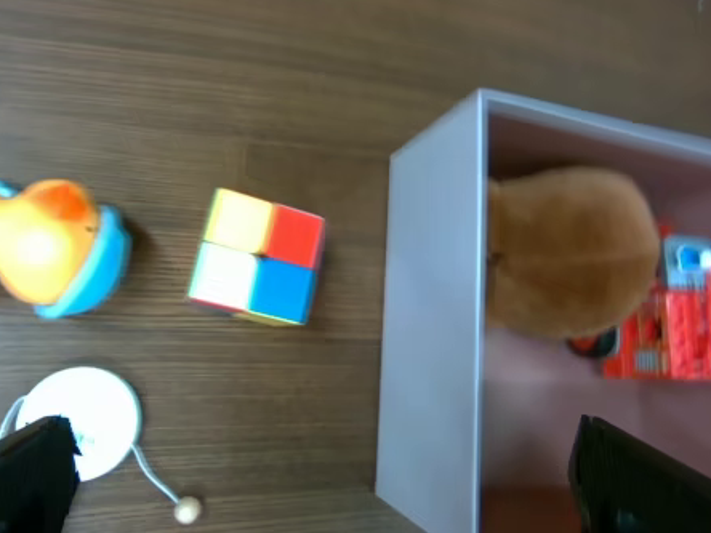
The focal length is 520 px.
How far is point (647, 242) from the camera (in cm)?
24.8
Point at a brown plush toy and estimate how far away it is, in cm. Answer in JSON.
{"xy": [572, 224], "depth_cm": 24.0}
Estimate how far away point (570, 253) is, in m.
0.242
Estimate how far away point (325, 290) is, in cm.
28.4
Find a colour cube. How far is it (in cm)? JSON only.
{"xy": [255, 271], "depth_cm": 22.3}
